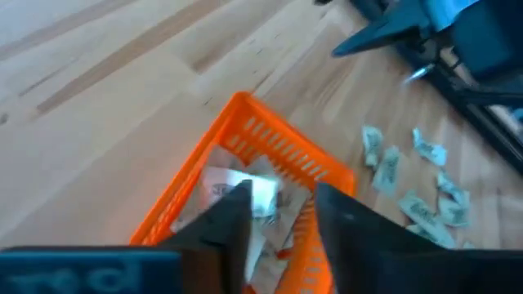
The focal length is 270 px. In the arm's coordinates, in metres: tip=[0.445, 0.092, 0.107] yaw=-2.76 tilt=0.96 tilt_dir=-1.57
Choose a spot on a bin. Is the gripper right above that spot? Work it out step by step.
Bin: at (269, 147)
Where the gripper would land: (210, 239)
Offset right in the image ≈ 0.029 m
Offset up in the image ≈ 0.066 m
Image right, in the arm's axes = (cos(yaw), sin(yaw)) = (cos(-2.76), sin(-2.76)) = (-0.928, -0.372)
Image up, in the arm's axes = (-sin(yaw), cos(yaw)) = (0.372, -0.928)
Move = offset right × image right + offset up × image up = 0.029 × (-0.928, -0.372) + 0.066 × (0.372, -0.928) = (-0.002, -0.072) m
New position = tip + move = (0.445, 0.092) + (-0.002, -0.072) = (0.443, 0.020) m
Length of the move = √((-0.002)² + (-0.072)²) = 0.072 m
Lined up (within 0.02 m)? 0.072 ≥ 0.02, so no
